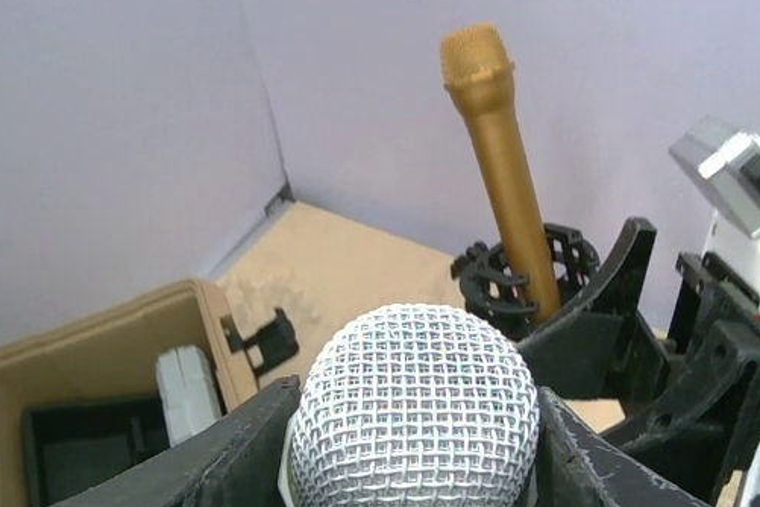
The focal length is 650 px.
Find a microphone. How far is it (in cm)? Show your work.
Pixel: (410, 445)
Opposite edges: (281, 469), (533, 484)
Span in pixels = √((533 - 281)² + (484 - 469)²) = 252 px
Physical span ≈ 4.7 cm
Distance from the camera = focal length × physical span / span in pixels = 650 × 4.7 / 252 = 12.1 cm
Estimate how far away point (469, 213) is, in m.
0.892
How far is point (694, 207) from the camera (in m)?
0.721
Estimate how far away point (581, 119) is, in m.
0.713
